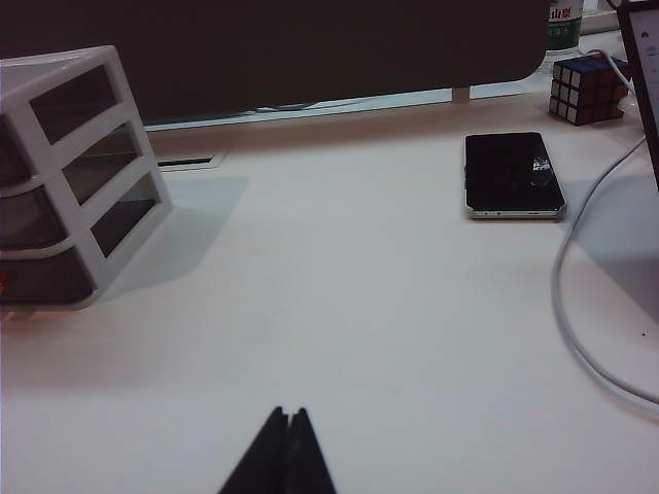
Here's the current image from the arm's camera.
L/R of the phone w.r.t. gripper	right
the phone distance from viewpoint	399 mm
